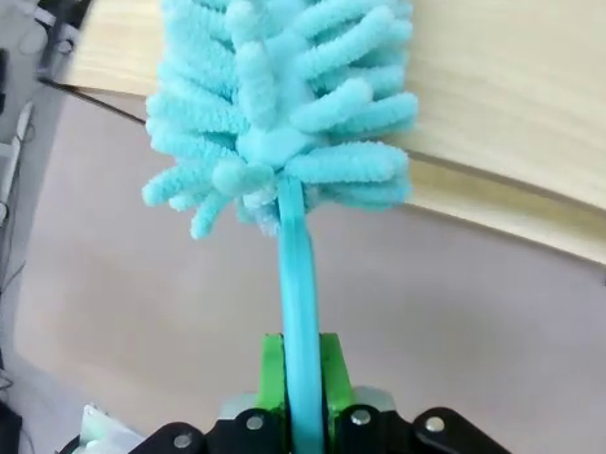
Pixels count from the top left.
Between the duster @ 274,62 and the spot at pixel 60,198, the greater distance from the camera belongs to the spot at pixel 60,198.
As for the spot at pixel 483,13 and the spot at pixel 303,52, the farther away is the spot at pixel 483,13.
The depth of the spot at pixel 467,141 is 16.2 cm.
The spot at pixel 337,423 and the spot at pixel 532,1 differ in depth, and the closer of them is the spot at pixel 337,423.
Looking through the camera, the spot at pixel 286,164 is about 13.6 cm away.
